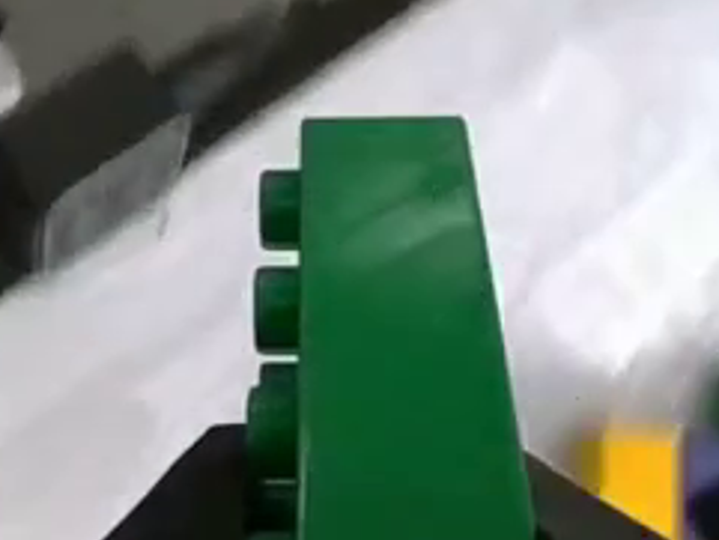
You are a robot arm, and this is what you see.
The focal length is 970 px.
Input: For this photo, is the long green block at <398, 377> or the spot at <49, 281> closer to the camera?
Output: The long green block at <398, 377>
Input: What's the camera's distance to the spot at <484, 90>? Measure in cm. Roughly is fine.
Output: 32 centimetres
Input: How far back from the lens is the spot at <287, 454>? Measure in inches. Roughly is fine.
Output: 4 inches
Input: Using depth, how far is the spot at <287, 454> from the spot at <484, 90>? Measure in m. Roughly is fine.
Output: 0.24 metres
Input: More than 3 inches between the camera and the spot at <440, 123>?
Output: Yes
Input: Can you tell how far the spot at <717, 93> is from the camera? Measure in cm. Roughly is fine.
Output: 35 centimetres
